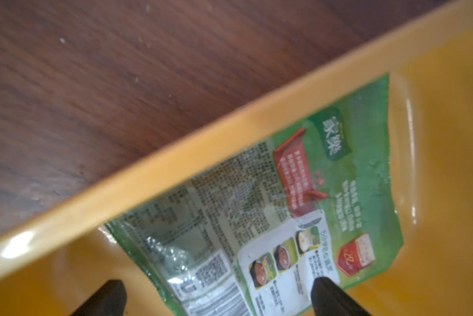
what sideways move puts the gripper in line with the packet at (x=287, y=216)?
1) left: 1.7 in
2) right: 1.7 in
2
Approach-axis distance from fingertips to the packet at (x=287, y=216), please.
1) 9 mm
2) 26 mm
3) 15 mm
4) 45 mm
2
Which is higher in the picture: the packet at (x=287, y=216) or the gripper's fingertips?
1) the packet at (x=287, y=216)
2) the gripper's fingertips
1
